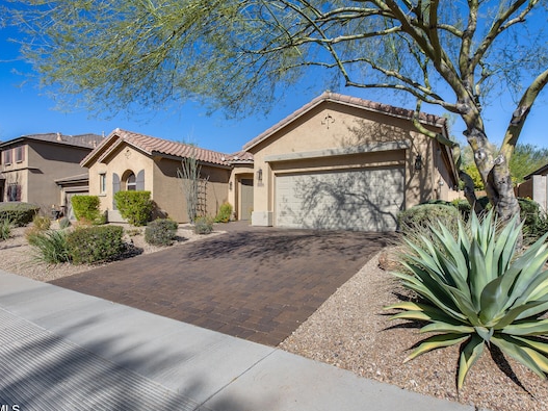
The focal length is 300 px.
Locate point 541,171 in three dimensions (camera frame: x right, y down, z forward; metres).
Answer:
(20.17, -2.58, 22.43)

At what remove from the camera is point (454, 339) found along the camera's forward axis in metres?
3.10

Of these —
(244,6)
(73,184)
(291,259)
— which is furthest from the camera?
(73,184)

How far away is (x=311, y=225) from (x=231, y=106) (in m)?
6.69

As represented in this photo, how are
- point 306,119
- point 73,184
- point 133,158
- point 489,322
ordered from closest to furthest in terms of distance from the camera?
point 489,322 → point 306,119 → point 133,158 → point 73,184

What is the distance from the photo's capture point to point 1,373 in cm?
319

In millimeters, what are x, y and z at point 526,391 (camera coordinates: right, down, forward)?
(2135, 1573, 2499)

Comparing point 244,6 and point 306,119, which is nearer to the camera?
point 244,6

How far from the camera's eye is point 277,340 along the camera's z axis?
3720 millimetres

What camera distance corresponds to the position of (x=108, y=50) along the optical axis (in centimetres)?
565

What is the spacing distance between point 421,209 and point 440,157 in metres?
6.77

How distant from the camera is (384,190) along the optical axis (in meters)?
11.9

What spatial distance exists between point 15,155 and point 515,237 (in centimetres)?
3284

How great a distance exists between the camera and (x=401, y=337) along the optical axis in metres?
3.45

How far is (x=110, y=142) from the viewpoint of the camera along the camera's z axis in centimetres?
1798

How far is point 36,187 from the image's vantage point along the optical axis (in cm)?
2454

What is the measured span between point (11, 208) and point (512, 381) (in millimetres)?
21176

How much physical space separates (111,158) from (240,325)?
17.5 meters

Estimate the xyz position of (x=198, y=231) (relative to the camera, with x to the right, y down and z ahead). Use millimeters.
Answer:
(-3036, 1049, 12129)

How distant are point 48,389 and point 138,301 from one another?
8.36 ft

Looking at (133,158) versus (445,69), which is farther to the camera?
(133,158)

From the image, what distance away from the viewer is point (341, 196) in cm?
1289

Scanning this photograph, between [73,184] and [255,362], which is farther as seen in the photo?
[73,184]
